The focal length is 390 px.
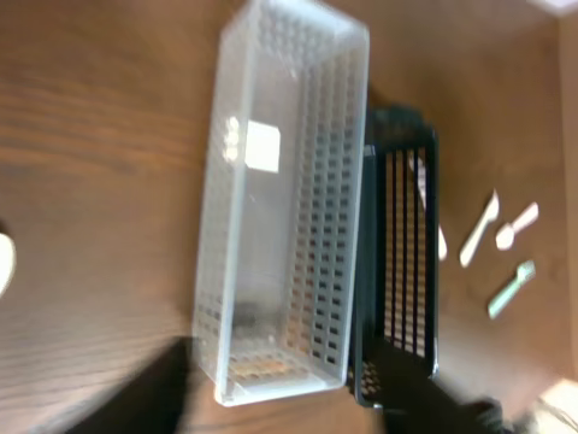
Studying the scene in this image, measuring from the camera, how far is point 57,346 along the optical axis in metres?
0.30

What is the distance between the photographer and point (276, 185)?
0.41 meters

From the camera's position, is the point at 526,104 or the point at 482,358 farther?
the point at 526,104

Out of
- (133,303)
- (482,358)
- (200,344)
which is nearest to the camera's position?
(133,303)

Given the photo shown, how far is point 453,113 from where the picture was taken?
0.62 meters

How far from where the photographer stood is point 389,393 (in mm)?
73

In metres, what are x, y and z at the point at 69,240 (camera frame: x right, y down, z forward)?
(-0.175, 0.019, 0.306)

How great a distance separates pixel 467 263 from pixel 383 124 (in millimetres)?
322

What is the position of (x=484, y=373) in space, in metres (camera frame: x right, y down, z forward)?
(0.331, 0.265, 0.667)

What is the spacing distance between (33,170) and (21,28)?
10.8 cm

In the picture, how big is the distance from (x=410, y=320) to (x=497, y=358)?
350 mm

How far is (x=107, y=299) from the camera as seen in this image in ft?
1.06

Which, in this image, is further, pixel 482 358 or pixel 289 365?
pixel 482 358

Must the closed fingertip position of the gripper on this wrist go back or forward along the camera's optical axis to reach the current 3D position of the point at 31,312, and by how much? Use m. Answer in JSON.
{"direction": "forward", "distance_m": 0.195}

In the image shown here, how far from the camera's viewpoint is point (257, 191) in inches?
15.82

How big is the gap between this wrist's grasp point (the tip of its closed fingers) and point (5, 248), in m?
0.27

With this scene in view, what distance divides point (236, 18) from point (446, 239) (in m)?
0.43

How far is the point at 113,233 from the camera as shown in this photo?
32.5 centimetres

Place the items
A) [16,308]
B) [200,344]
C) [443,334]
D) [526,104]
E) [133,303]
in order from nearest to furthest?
[16,308] → [133,303] → [200,344] → [443,334] → [526,104]

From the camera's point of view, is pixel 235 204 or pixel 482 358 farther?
pixel 482 358

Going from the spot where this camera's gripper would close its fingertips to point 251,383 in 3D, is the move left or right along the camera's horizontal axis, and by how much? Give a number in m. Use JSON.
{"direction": "left", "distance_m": 0.029}

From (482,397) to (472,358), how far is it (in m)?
0.08

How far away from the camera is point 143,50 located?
0.34m

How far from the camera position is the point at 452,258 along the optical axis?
24.22 inches

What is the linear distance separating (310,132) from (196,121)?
0.406 feet

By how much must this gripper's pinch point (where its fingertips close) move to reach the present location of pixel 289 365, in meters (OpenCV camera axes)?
(0.004, 0.107, 0.275)

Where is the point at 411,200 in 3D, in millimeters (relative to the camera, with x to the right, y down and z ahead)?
(144, -19, 467)
